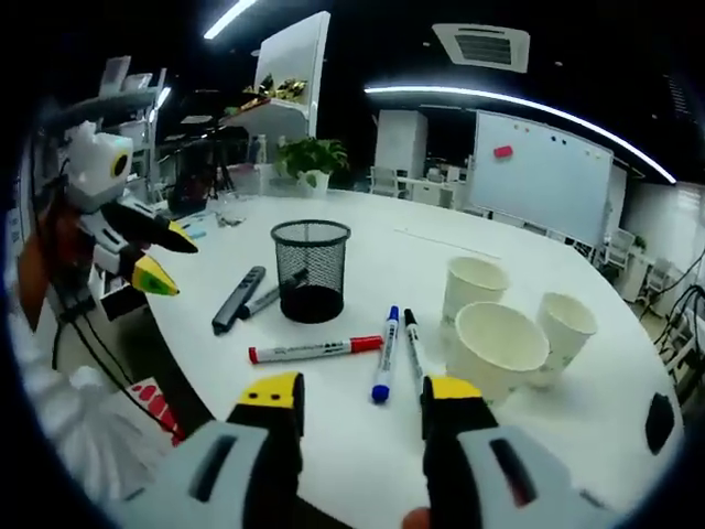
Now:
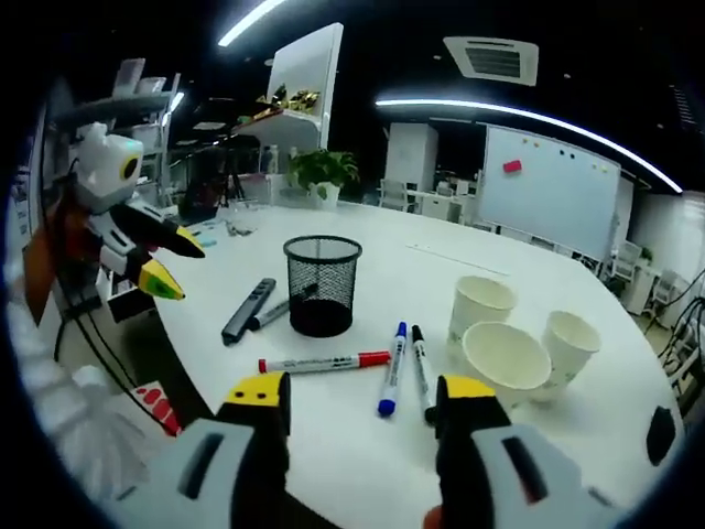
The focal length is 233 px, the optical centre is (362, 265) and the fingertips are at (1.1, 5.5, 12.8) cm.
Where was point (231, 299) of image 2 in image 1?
[221, 288]
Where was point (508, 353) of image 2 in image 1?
[503, 333]
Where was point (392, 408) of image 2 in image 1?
[386, 394]
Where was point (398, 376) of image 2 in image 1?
[391, 361]
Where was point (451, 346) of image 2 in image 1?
[444, 329]
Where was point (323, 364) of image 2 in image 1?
[314, 350]
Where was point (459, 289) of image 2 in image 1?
[452, 270]
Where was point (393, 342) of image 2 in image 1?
[385, 326]
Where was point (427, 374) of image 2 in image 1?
[421, 357]
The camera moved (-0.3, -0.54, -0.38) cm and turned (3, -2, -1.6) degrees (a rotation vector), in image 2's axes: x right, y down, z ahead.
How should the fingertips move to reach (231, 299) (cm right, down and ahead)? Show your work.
Same point in image 1: (221, 288)
Lens distortion: too large to triangulate
Depth ≈ 30.3 cm
Right of the camera ≈ -19.4 cm
Down from the camera ≈ 5.0 cm
Offset = (right, down, depth) − fingertips = (-19.4, 5.0, 30.3) − (1.1, 5.5, 12.8) = (-20.5, -0.5, 17.5) cm
Is that point where the fingertips would close? no
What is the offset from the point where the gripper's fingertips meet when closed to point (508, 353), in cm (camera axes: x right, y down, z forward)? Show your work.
Same point in image 1: (503, 333)
Lens distortion: too large to triangulate
Depth ≈ 15.7 cm
Right of the camera ≈ 12.3 cm
Down from the camera ≈ 7.4 cm
Offset = (right, down, depth) − fingertips = (12.3, 7.4, 15.7) − (1.1, 5.5, 12.8) = (11.2, 1.9, 2.9) cm
Is that point where the fingertips would close? no
